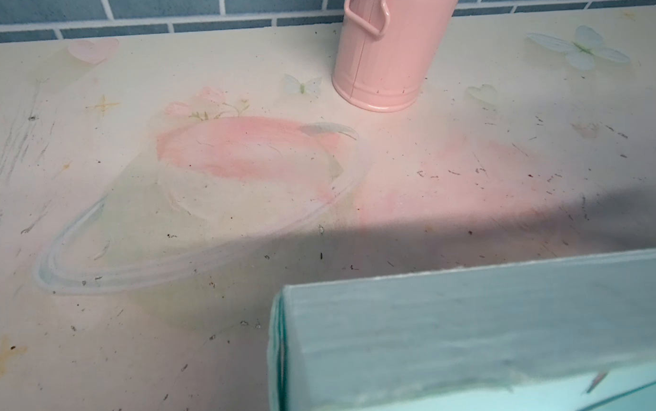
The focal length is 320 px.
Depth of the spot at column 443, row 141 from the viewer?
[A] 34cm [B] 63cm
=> A
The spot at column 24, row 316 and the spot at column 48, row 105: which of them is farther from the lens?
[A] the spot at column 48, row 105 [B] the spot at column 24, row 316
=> A
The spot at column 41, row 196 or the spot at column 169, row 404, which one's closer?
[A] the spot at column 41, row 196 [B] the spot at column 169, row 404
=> B
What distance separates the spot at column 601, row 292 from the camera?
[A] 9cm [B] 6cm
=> A
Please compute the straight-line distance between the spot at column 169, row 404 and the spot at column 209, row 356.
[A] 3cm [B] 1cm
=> A
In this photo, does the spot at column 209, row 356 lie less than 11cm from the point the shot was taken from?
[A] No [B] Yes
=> A
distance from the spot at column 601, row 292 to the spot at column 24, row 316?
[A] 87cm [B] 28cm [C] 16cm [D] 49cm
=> B
